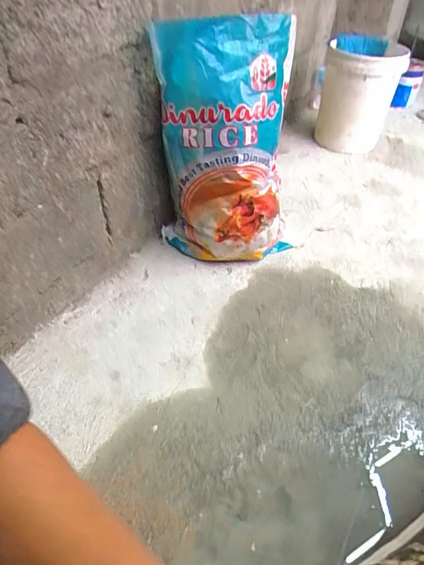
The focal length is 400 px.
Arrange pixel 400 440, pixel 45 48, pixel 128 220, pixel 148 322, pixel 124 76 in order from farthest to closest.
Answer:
pixel 128 220, pixel 148 322, pixel 124 76, pixel 400 440, pixel 45 48

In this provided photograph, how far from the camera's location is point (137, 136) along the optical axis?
3.316 feet

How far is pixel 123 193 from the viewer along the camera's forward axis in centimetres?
104.1

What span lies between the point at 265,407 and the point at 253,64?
28.88 inches

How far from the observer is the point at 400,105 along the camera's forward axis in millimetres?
1846

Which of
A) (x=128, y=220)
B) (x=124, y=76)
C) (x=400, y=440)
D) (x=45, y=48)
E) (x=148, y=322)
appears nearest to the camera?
(x=45, y=48)

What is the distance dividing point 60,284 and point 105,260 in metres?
0.158

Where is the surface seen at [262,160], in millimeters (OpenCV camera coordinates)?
(128, -311, 1017)

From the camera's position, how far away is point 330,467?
0.771 meters

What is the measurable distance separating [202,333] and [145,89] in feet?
2.029

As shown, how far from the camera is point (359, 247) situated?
1255mm

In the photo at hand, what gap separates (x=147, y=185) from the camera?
45.45 inches

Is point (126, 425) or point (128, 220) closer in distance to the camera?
point (126, 425)

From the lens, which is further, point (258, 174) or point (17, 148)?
point (258, 174)

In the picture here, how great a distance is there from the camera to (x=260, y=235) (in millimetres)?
1097

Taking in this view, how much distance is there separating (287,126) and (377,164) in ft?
1.374

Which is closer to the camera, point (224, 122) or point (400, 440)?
point (400, 440)

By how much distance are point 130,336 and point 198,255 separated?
0.331 metres

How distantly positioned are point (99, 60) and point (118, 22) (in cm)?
8.8

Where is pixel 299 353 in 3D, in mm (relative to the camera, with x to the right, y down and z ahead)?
(212, 170, 960)

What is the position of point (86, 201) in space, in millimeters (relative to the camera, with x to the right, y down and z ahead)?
(-297, -191, 943)

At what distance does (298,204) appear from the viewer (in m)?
1.361

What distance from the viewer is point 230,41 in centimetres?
78.9
